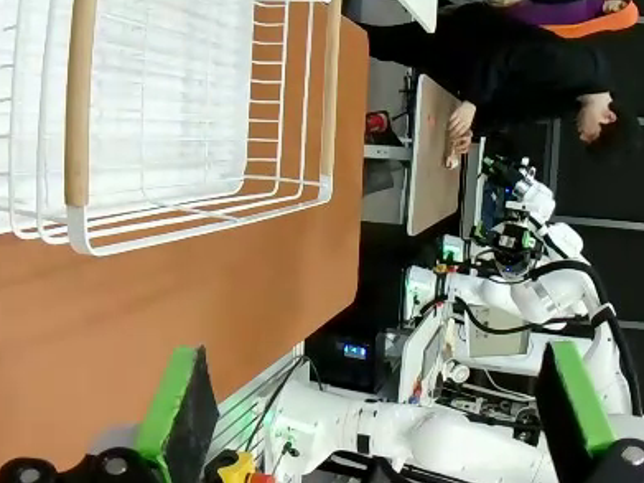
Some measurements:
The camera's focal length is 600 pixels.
Prompt: How far is the rack seen at (158,35) to the spot at (340,429)?
Response: 85.6 cm or so.

Prompt: Roughly how far is the spot at (65,396) from the spot at (623,177) in the actual scene?
Response: About 350.2 cm, straight-line.

Prompt: Find the distance between the spot at (544,147) and the spot at (193,112).
Response: Roughly 320.6 cm in a straight line.

Prompt: Check which of the spot at (65,396) and the spot at (193,112) is farther from the camera.
Response: The spot at (193,112).

Prompt: Of the spot at (597,248) and the rack seen at (158,35), which sits deeper in the scene?
Response: The farther one is the spot at (597,248).

Prompt: In this image, which is closer: the spot at (623,177) or the spot at (117,40)?
Response: Going with the spot at (117,40).

